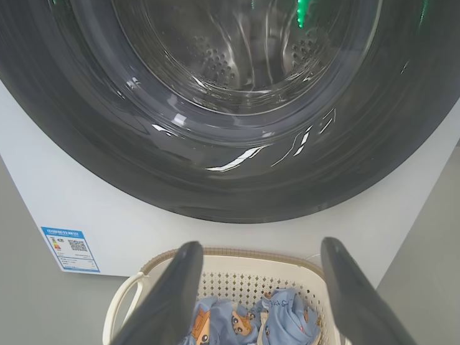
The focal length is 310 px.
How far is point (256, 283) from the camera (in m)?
0.503
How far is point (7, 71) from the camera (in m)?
0.291
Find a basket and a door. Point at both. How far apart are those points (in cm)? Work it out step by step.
Basket: at (246, 275), depth: about 49.7 cm
Door: at (246, 180), depth: about 36.3 cm
Gap across the image: about 14.7 cm
Depth gap = 49.7 - 36.3 = 13.4 cm
Distance = sqrt(gap across the image^2 + depth gap^2) = sqrt(14.7^2 + 13.4^2) = 19.9 cm
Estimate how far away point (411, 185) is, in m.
0.407
